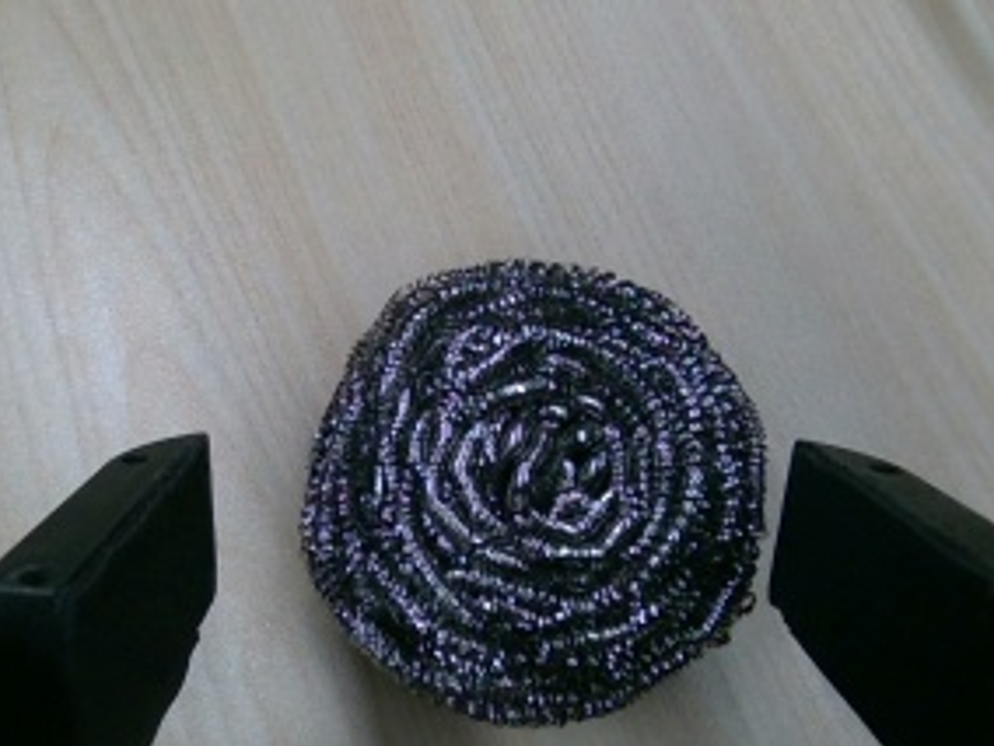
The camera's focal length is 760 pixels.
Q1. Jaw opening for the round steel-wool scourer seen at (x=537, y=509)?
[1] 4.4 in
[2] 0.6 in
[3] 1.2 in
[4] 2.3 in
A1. 4

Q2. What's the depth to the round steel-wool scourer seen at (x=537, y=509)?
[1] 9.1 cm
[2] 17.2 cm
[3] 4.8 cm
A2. 1

